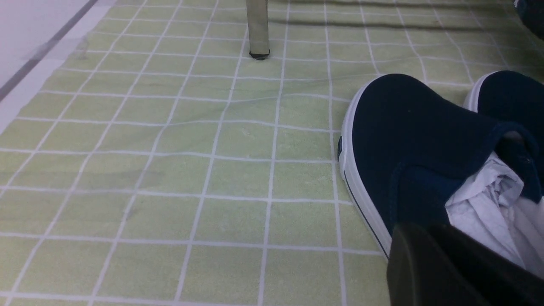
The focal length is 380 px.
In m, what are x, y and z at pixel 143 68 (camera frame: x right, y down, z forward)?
(-0.136, -0.093, 0.400)

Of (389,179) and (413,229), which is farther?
(389,179)

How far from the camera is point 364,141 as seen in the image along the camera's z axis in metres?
0.27

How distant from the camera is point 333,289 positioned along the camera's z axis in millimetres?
228

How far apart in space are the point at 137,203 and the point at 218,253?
0.241 ft

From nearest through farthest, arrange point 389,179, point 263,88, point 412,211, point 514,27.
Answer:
1. point 412,211
2. point 389,179
3. point 263,88
4. point 514,27

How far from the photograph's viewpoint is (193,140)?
0.32 metres

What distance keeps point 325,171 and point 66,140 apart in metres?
0.21

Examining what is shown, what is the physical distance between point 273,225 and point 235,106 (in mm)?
134

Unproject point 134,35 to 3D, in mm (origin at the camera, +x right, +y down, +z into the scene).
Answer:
(-163, -143, 451)

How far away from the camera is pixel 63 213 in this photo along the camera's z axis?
26.7 cm

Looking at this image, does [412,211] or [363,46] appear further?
[363,46]

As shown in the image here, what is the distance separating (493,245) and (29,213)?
11.67 inches

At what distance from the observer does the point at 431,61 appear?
1.339 ft

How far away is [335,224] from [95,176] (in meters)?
0.18

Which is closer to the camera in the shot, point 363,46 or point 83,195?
point 83,195

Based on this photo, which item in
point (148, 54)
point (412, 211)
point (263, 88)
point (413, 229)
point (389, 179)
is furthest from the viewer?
point (148, 54)

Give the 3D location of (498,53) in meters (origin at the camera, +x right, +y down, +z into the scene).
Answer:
(0.244, -0.114, 0.419)

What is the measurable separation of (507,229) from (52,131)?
13.55 inches

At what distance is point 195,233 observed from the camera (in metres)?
0.26

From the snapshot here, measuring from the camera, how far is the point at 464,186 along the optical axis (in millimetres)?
214

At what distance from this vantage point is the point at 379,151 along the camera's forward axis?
255 millimetres

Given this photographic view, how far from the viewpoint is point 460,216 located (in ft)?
0.74
